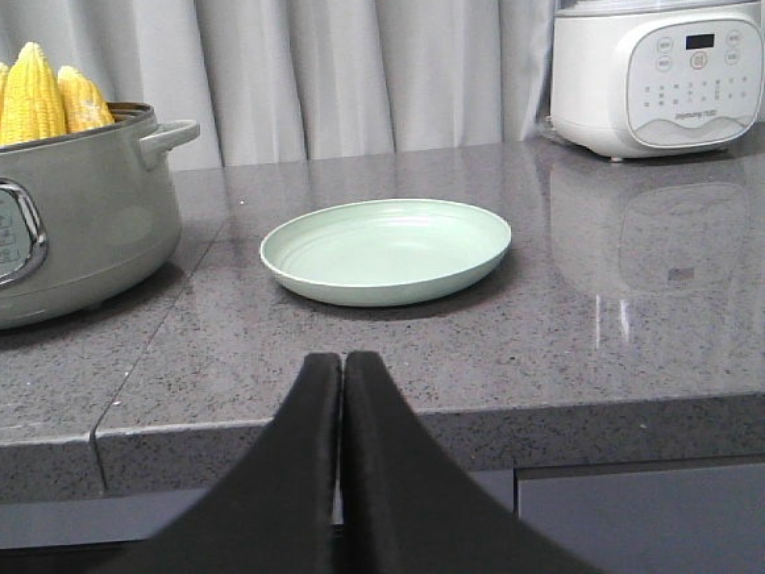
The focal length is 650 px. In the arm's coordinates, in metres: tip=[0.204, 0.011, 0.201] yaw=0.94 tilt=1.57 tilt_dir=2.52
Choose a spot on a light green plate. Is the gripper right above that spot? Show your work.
Light green plate: pixel (391, 252)
Where the gripper would land: below the picture
Offset right in the picture: about 0.036 m
Offset up in the picture: about 0.402 m
Picture right, in the arm's axes = (cos(yaw), sin(yaw)) = (cos(0.94), sin(0.94)) = (0.590, 0.808)
Picture up, in the arm's axes = (-sin(yaw), cos(yaw)) = (-0.808, 0.590)
Move = offset right * picture right + offset up * picture up = 0.036 * (0.590, 0.808) + 0.402 * (-0.808, 0.590) = (-0.304, 0.266) m
Target = tip + move = (0.204, 0.011) + (-0.304, 0.266) = (-0.100, 0.277) m
Distance to move = sqrt((-0.304)^2 + 0.266^2) = 0.404 m
Lined up (within 0.02 m)? 0.404 >= 0.02, so no
